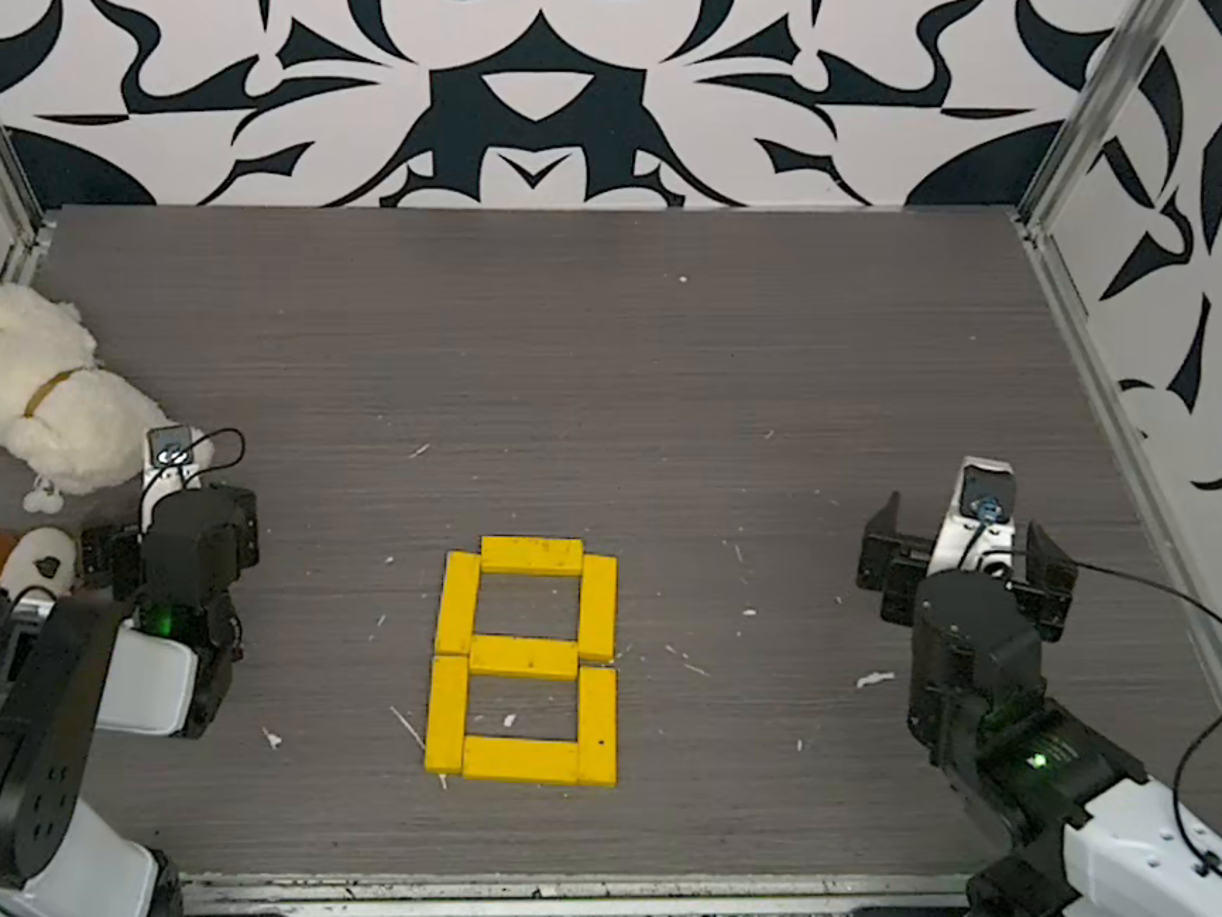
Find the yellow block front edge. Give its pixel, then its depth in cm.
(493, 761), 84.5 cm
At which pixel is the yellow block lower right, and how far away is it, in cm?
(597, 694), 87.7 cm
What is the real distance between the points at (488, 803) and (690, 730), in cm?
17.4
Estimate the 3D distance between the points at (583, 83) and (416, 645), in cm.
60.4
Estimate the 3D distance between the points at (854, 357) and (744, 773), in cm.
45.5
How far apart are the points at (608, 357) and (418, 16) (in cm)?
39.8
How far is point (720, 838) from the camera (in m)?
0.818
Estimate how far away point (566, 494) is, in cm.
101.6
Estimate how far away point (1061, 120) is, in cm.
118.1
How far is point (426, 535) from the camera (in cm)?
98.0
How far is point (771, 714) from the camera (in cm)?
87.9
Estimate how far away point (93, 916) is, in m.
0.598
